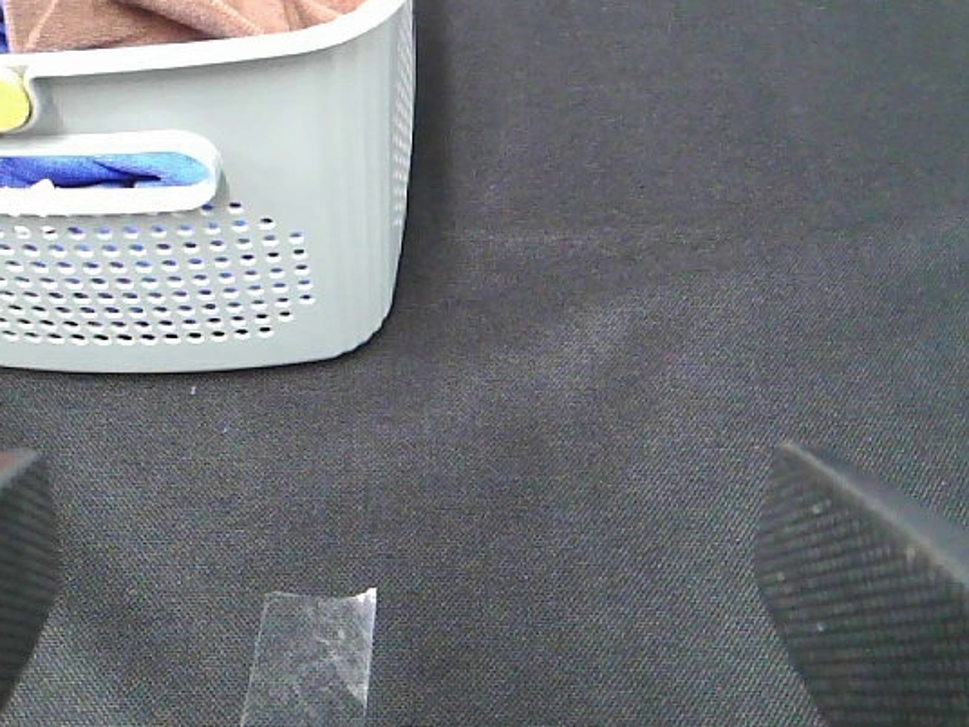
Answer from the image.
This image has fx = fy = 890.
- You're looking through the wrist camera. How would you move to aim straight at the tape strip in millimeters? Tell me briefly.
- The move is 32 mm left and 187 mm down.
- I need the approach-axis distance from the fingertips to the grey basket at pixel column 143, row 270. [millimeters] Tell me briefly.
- Approx. 234 mm.
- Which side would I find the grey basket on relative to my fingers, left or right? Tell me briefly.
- I'd say left.
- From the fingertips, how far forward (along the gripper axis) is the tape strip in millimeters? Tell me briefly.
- That'd be 165 mm.
